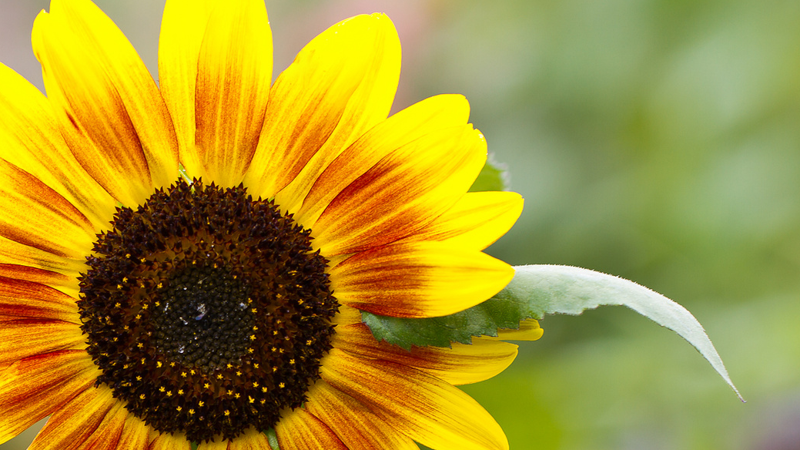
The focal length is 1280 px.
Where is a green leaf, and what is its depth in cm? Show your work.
Location: (543, 302)
Endpoints: (363, 315), (687, 309)
Size in pixels = √((687 − 363)² + (315 − 309)²) = 324 px
Physical size ≈ 5.8 cm
Distance from the camera = focal length × physical size / size in pixels = 1280 × 5.8 / 324 = 22.9 cm
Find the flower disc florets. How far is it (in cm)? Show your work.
Location: (206, 310)
Endpoints: (119, 208), (289, 407)
Size in pixels = √((289 − 119)² + (407 − 208)²) = 262 px
Physical size ≈ 5.3 cm
Distance from the camera = focal length × physical size / size in pixels = 1280 × 5.3 / 262 = 25.9 cm
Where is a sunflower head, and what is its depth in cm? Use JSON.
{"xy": [205, 297], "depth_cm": 26.4}
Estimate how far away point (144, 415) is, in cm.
25.7
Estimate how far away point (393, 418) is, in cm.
25.1
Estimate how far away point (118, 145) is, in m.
0.251
